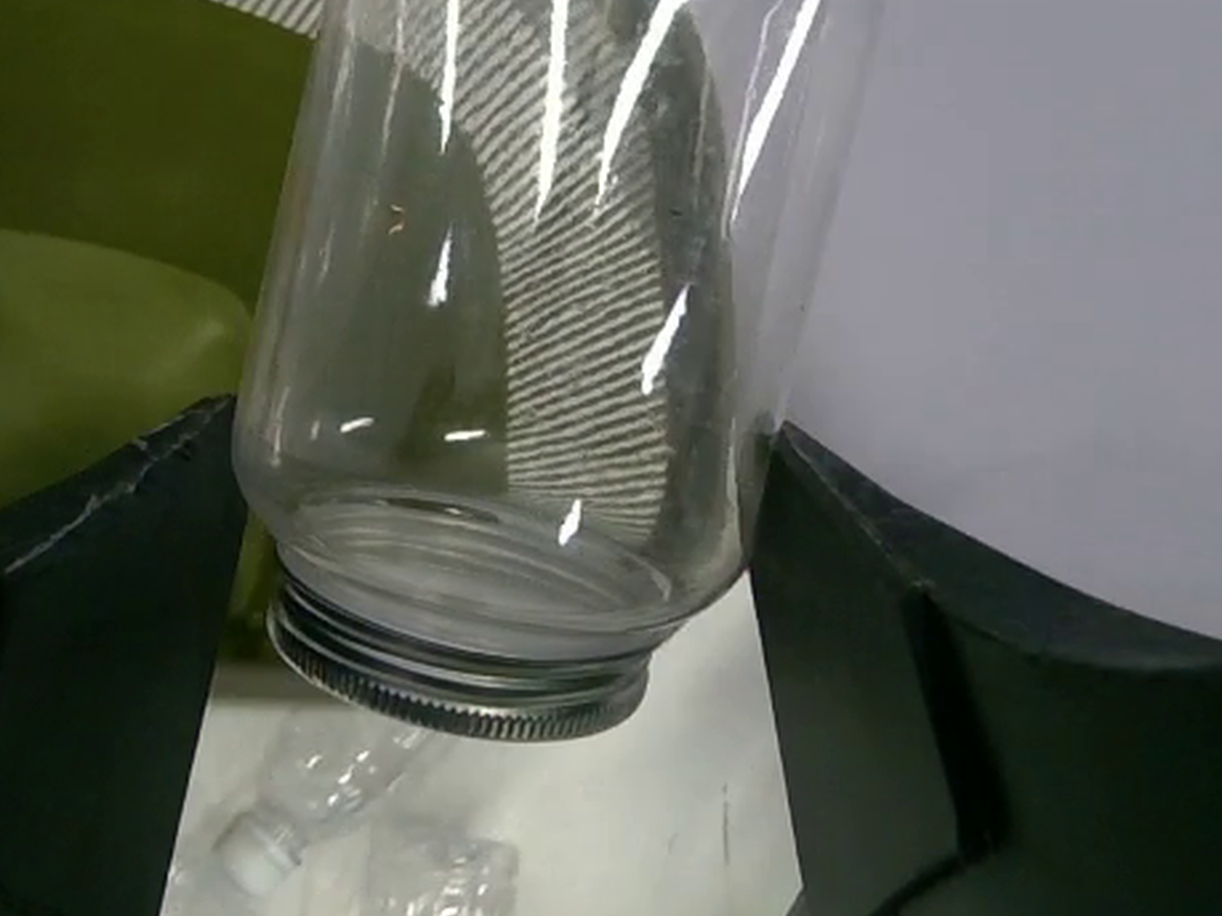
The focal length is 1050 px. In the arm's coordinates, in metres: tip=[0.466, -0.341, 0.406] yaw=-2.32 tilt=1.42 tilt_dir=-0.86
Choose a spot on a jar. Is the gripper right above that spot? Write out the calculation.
Jar: pixel (568, 142)
Spot straight below the gripper: (498, 427)
Gap right in the picture ≈ -0.006 m (measured in the arm's xy plane; from this camera angle, the point appears right of the landing spot)
Gap up in the picture ≈ 0.033 m
Picture right, in the arm's axes = (cos(yaw), sin(yaw)) = (cos(-2.32), sin(-2.32)) = (-0.681, -0.732)
Picture up, in the arm's axes = (-sin(yaw), cos(yaw)) = (0.732, -0.681)
Move = gap right · picture right + gap up · picture up = -0.006 · (-0.681, -0.732) + 0.033 · (0.732, -0.681) = (0.028, -0.018) m
Target = tip + move = (0.466, -0.341) + (0.028, -0.018) = (0.494, -0.359) m
Distance to move = √(0.028² + (-0.018)²) = 0.033 m
Lined up (within 0.02 m)? 0.033 ≥ 0.02, so no
